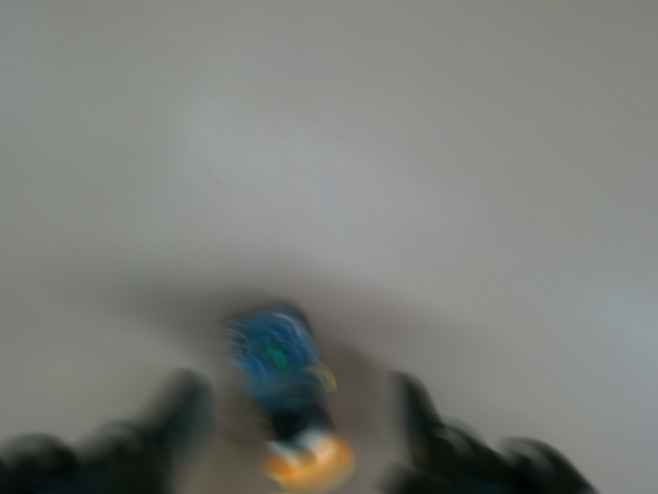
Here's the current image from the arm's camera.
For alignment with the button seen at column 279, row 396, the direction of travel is left.
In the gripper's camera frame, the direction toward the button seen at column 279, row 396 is down.
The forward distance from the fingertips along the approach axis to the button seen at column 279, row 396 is 0.023m.
